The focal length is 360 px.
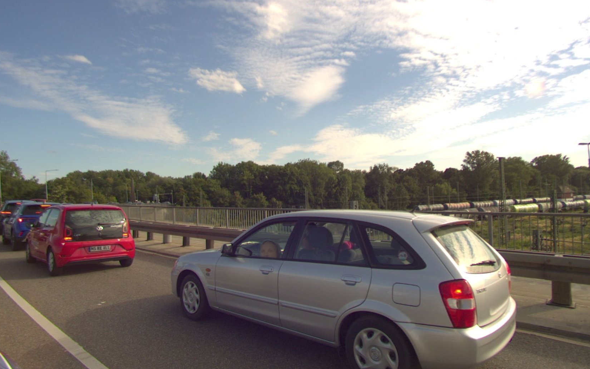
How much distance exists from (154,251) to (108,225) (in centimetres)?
321

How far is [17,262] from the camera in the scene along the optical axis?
9.20m

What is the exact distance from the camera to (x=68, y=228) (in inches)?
286

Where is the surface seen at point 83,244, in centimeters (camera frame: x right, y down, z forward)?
(-434, 119, 721)

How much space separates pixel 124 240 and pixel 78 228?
95 centimetres

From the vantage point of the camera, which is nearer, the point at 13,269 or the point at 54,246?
the point at 54,246

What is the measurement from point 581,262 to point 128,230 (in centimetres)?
817

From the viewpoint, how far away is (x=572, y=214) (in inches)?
260

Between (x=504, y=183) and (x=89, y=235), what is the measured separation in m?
59.6

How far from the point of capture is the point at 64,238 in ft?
23.5

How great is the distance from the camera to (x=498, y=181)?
54.9 metres

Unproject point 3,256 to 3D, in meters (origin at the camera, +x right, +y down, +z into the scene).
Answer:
(-8.31, 2.01, 10.03)

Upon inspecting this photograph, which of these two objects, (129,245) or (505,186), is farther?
(505,186)

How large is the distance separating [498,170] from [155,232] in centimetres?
5612

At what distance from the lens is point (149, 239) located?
12.7 meters

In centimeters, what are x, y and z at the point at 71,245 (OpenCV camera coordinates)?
(-450, 120, 708)

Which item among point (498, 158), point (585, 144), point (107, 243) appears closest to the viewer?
point (107, 243)

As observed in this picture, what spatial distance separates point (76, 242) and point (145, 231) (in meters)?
4.82

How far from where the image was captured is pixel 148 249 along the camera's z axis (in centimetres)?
1102

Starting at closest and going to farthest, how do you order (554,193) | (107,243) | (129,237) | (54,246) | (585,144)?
1. (54,246)
2. (107,243)
3. (129,237)
4. (585,144)
5. (554,193)

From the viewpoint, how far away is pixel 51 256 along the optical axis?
282 inches

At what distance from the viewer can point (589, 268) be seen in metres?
4.25

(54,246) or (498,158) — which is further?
(498,158)
